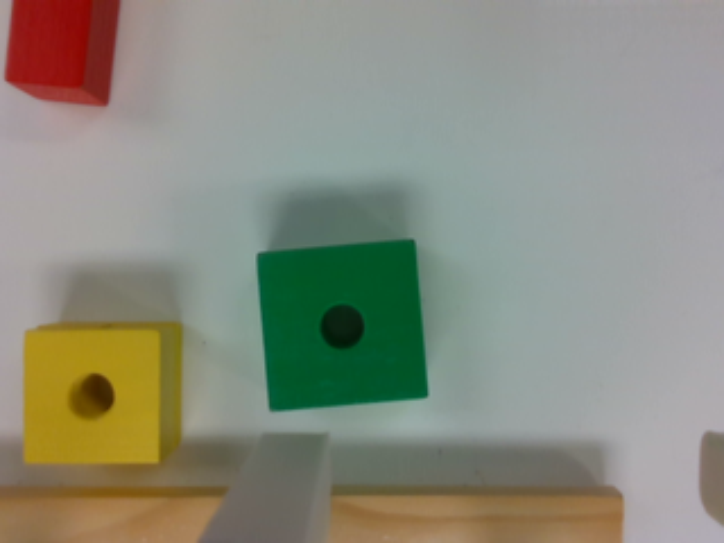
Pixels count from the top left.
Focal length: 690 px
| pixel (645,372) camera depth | 27 centimeters |
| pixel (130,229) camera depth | 27 centimeters |
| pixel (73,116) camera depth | 27 centimeters |
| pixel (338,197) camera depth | 27 centimeters |
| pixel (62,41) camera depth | 25 centimeters |
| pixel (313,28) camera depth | 27 centimeters |
